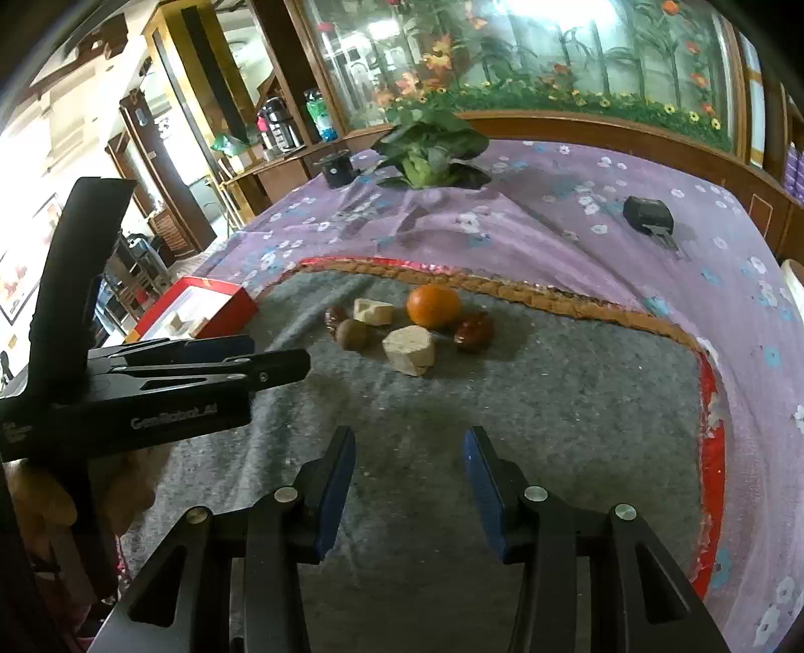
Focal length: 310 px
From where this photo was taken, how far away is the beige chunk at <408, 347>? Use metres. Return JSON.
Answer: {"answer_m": 0.18}
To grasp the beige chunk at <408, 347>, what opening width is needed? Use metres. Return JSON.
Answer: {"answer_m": 0.03}
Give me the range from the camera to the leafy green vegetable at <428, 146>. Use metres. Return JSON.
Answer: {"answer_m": 0.33}
